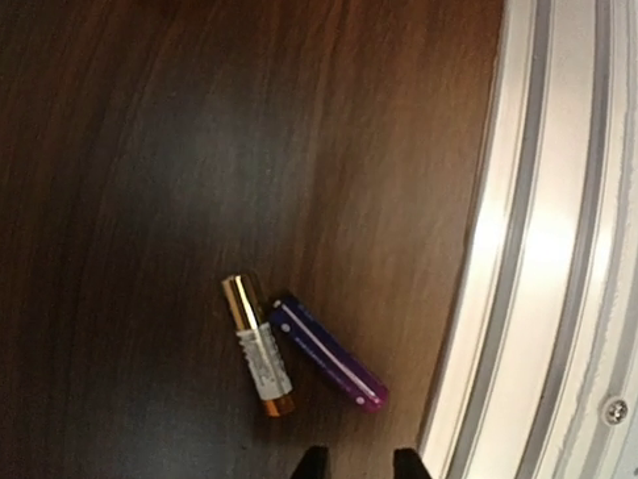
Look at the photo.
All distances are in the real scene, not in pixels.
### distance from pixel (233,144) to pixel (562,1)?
13.7 centimeters

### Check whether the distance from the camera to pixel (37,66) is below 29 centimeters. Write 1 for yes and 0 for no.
1

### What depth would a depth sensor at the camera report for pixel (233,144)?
13.2 centimeters

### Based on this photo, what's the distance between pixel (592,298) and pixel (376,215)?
8.5 centimeters

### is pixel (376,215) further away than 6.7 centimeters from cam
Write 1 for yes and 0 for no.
1

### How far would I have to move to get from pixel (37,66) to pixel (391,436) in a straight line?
17.6 centimeters

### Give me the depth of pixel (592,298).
13.6 centimeters

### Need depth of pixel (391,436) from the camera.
13.4 centimeters

